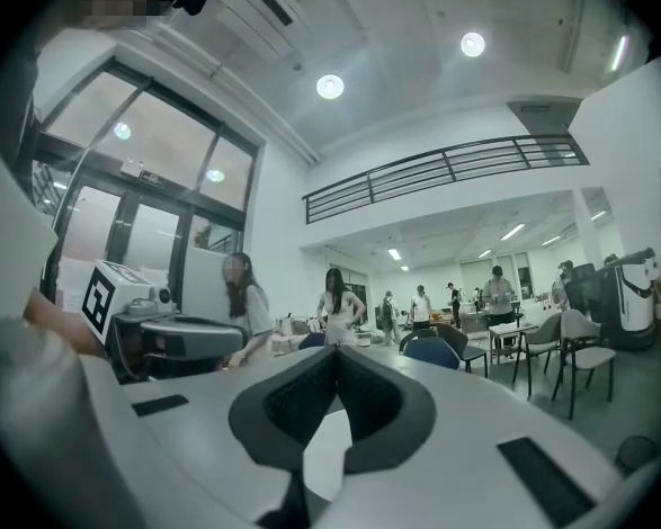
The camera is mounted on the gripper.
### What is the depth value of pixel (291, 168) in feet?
In this image, the depth of pixel (291, 168) is roughly 13.2 feet.

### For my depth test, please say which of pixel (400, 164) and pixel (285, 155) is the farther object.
Of the pair pixel (400, 164) and pixel (285, 155), the one farther out is pixel (285, 155).

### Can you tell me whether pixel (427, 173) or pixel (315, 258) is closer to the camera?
Comparing pixel (427, 173) and pixel (315, 258), the smaller distance from the camera belongs to pixel (427, 173).

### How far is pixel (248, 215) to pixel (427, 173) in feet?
The actual distance between pixel (248, 215) and pixel (427, 173) is close to 12.0 feet.

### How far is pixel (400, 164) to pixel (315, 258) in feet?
Pixel (315, 258) lies at a distance from pixel (400, 164) of about 9.8 feet.

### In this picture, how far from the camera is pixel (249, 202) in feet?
In this image, the depth of pixel (249, 202) is roughly 10.3 feet.

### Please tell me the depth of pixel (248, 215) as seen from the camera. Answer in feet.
Pixel (248, 215) has a depth from the camera of 10.0 feet.

